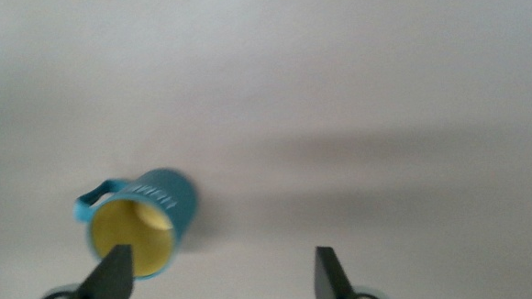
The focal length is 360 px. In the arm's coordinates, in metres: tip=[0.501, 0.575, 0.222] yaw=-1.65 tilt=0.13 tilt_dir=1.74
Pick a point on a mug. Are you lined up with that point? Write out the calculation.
Mug: at (125, 218)
Spot straight below the gripper: (264, 153)
Gap right in the image: about -0.143 m
Gap up in the image: about -0.061 m
Image right, in the arm's axes = (cos(yaw), sin(yaw)) = (cos(-1.65), sin(-1.65)) = (-0.079, -0.997)
Image up, in the arm's axes = (-sin(yaw), cos(yaw)) = (0.997, -0.079)
Move = gap right * image right + gap up * image up = -0.143 * (-0.079, -0.997) + (-0.061) * (0.997, -0.079) = (-0.050, 0.147) m
New position = tip + move = (0.501, 0.575) + (-0.050, 0.147) = (0.451, 0.722) m
Distance to move = sqrt((-0.050)^2 + 0.147^2) = 0.155 m
Lined up (within 0.02 m)? 0.155 >= 0.02, so no
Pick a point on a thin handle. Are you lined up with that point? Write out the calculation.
Thin handle: at (111, 184)
Spot straight below the gripper: (264, 153)
Gap right in the image: about -0.174 m
Gap up in the image: about -0.036 m
Image right, in the arm's axes = (cos(yaw), sin(yaw)) = (cos(-1.65), sin(-1.65)) = (-0.079, -0.997)
Image up, in the arm's axes = (-sin(yaw), cos(yaw)) = (0.997, -0.079)
Move = gap right * image right + gap up * image up = -0.174 * (-0.079, -0.997) + (-0.036) * (0.997, -0.079) = (-0.022, 0.176) m
New position = tip + move = (0.501, 0.575) + (-0.022, 0.176) = (0.479, 0.751) m
Distance to move = sqrt((-0.022)^2 + 0.176^2) = 0.177 m
Lined up (within 0.02 m)? 0.177 >= 0.02, so no
